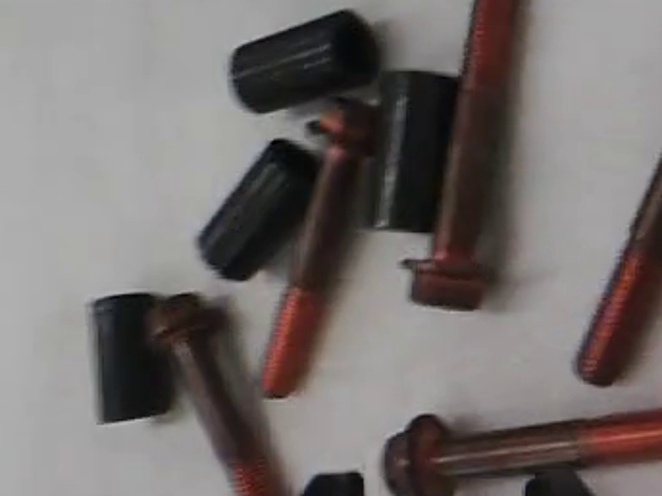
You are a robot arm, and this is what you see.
The camera's distance to the surface at [270, 170] is greater than its distance to the surface at [634, 177] by 4.5 cm.
Measured point to point, the flat-lying bolt at [584, 437] and the surface at [634, 177] are 5.0 cm apart.
The actual distance between the surface at [241, 225] and the surface at [270, 170] is close to 1.6 cm.
The flat-lying bolt at [584, 437] sits 17.0 cm from the camera.
The surface at [280, 79] sits 22.4 cm from the camera.
The camera is separated from the surface at [418, 54] by 21.5 cm.
The picture puts the surface at [241, 225] at a depth of 22.8 cm.
